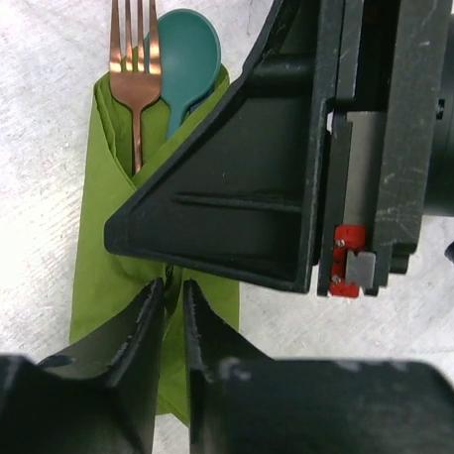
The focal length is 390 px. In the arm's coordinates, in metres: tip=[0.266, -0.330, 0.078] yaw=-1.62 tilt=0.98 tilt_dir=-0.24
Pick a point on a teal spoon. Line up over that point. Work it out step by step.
Teal spoon: pixel (188, 40)
Where the gripper would land: (149, 281)
Offset right in the image ≈ 0.015 m
Offset up in the image ≈ 0.124 m
Image right, in the arm's axes = (cos(yaw), sin(yaw)) = (cos(-1.62), sin(-1.62)) = (-0.049, -0.999)
Image up, in the arm's axes = (-sin(yaw), cos(yaw)) = (0.999, -0.049)
Move = offset right × image right + offset up × image up = 0.015 × (-0.049, -0.999) + 0.124 × (0.999, -0.049) = (0.123, -0.021) m
New position = tip + move = (0.266, -0.330) + (0.123, -0.021) = (0.389, -0.351) m
Distance to move = √(0.123² + (-0.021)²) = 0.125 m
Lined up already (within 0.02 m)? 0.125 ≥ 0.02, so no
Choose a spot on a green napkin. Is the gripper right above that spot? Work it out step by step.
Green napkin: pixel (107, 282)
Where the gripper would land: (149, 281)
Offset right in the image ≈ -0.023 m
Offset up in the image ≈ 0.001 m
Image right, in the arm's axes = (cos(yaw), sin(yaw)) = (cos(-1.62), sin(-1.62)) = (-0.049, -0.999)
Image up, in the arm's axes = (-sin(yaw), cos(yaw)) = (0.999, -0.049)
Move = offset right × image right + offset up × image up = -0.023 × (-0.049, -0.999) + 0.001 × (0.999, -0.049) = (0.002, 0.023) m
New position = tip + move = (0.266, -0.330) + (0.002, 0.023) = (0.268, -0.307) m
Distance to move = √(0.002² + 0.023²) = 0.023 m
Lined up (within 0.02 m)? 0.023 ≥ 0.02, so no
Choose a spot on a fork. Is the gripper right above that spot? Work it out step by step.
Fork: pixel (136, 83)
Where the gripper would land: (149, 281)
Offset right in the image ≈ -0.010 m
Offset up in the image ≈ 0.102 m
Image right, in the arm's axes = (cos(yaw), sin(yaw)) = (cos(-1.62), sin(-1.62)) = (-0.049, -0.999)
Image up, in the arm's axes = (-sin(yaw), cos(yaw)) = (0.999, -0.049)
Move = offset right × image right + offset up × image up = -0.010 × (-0.049, -0.999) + 0.102 × (0.999, -0.049) = (0.102, 0.005) m
New position = tip + move = (0.266, -0.330) + (0.102, 0.005) = (0.368, -0.325) m
Distance to move = √(0.102² + 0.005²) = 0.102 m
Lined up (within 0.02 m)? 0.102 ≥ 0.02, so no
